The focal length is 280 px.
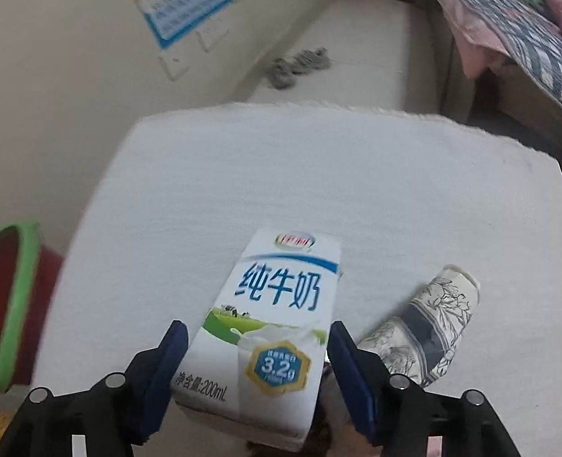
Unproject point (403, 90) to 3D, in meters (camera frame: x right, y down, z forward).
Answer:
(0.496, -0.560, 0.941)

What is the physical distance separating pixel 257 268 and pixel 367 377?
0.073 meters

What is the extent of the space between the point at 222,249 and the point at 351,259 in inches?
3.80

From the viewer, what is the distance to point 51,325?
0.200m

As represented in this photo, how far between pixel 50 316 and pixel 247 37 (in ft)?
3.578

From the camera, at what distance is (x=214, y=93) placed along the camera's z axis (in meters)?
0.846

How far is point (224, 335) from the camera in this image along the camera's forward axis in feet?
0.324

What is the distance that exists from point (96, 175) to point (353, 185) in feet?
1.930

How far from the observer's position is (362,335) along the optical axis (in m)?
0.165

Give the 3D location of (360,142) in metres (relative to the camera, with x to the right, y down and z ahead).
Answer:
(0.072, -0.078, 0.237)

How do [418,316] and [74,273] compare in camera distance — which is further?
[74,273]

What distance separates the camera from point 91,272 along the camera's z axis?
0.221m

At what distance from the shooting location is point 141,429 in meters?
0.052

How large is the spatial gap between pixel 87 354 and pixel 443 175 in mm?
350

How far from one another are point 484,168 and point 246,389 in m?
0.267

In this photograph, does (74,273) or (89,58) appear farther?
(89,58)

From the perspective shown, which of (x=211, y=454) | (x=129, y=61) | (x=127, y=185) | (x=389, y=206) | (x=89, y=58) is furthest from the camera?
(x=129, y=61)

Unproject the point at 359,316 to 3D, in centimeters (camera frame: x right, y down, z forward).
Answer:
(5.2, 5.7, 17.1)

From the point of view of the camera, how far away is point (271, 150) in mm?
247

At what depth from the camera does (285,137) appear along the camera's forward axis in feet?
0.828

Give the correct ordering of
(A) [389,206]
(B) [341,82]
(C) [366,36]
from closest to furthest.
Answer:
(A) [389,206], (B) [341,82], (C) [366,36]

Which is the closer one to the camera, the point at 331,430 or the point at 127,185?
the point at 331,430

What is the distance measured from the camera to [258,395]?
0.263ft
